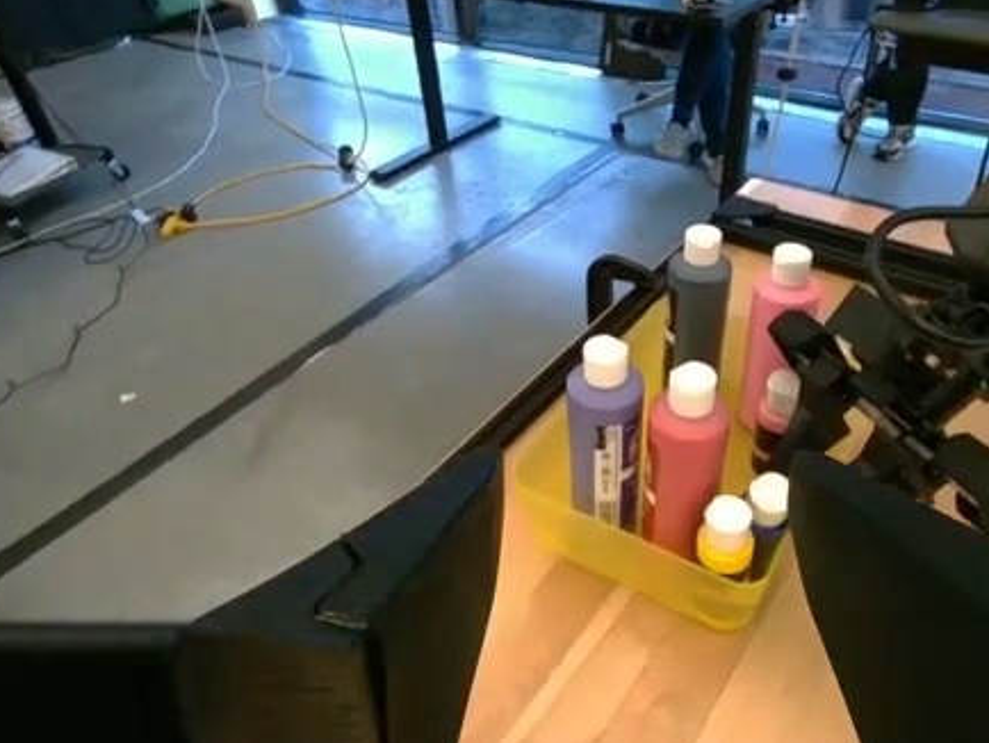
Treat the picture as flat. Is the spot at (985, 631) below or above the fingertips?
below
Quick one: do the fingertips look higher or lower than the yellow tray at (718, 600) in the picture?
higher
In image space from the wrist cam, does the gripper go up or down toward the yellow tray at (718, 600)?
down
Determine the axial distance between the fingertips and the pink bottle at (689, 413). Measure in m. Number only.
0.296
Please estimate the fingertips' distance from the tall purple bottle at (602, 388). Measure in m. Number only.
0.348
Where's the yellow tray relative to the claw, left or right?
right
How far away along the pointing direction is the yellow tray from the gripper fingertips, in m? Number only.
0.279
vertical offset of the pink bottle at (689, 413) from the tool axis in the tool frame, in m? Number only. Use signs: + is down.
0.124
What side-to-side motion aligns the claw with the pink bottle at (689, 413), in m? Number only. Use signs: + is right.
0.054
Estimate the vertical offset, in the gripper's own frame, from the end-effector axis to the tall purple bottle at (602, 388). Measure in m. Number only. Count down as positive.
0.121
